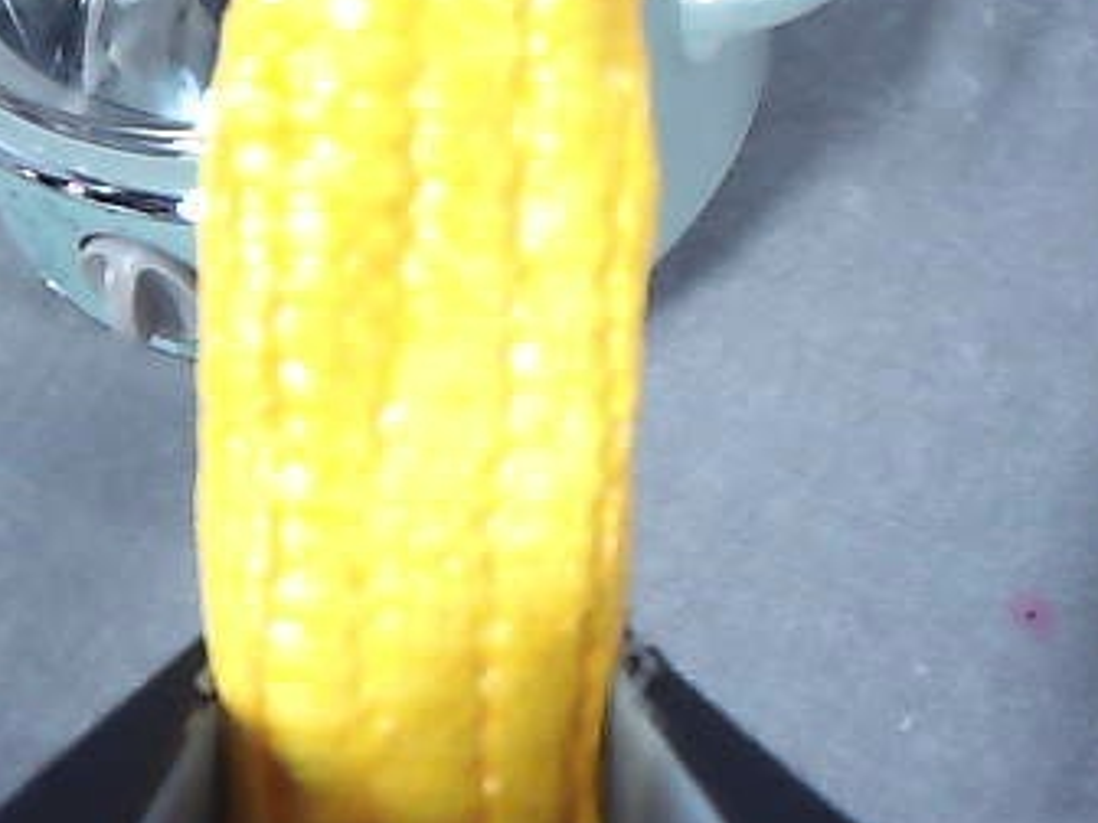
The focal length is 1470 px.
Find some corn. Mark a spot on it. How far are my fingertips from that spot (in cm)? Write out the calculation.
Where the fingertips would meet: at (433, 673), depth ≈ 13.4 cm
Corn: at (426, 223), depth ≈ 11.8 cm
Forward = object depth − fingertip depth = 11.8 − 13.4 = -1.6 cm
Right of the fingertips ≈ -0.1 cm
Down from the fingertips ≈ -3.9 cm
Distance = √(forward² + right² + down²) = √((-1.6)² + (-0.1)² + (-3.9)²) = 4.2 cm
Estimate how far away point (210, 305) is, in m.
0.122
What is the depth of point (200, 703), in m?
0.124
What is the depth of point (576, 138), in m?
0.118
